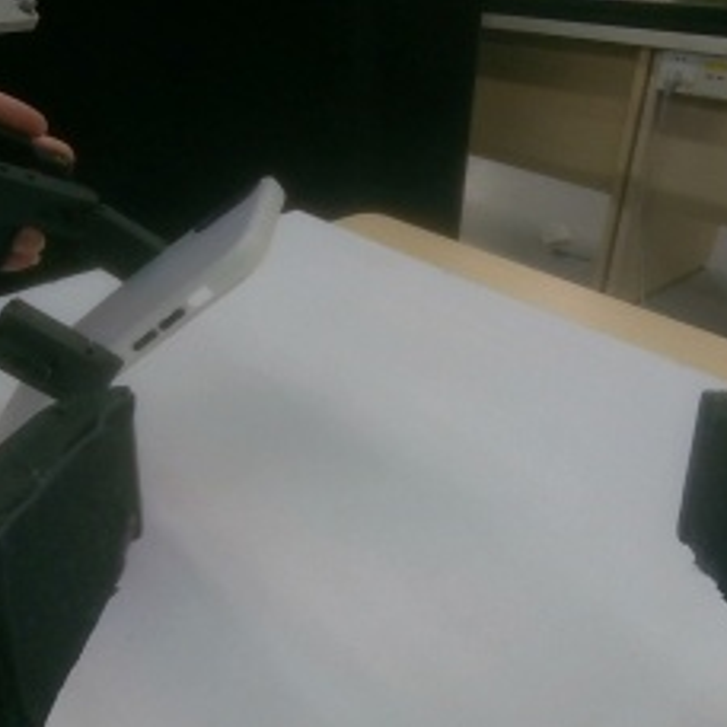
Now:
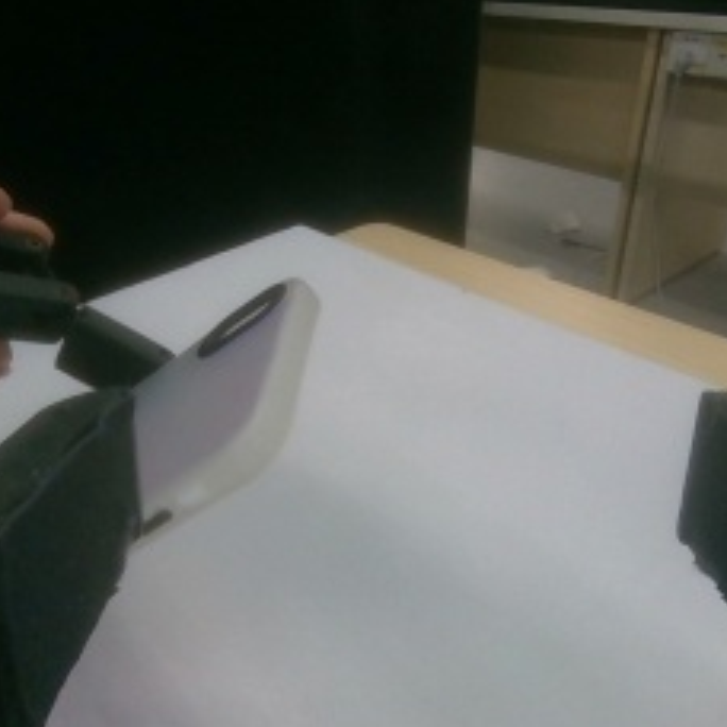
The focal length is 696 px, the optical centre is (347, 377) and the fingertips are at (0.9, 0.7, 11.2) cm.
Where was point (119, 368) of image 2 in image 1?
[127, 255]
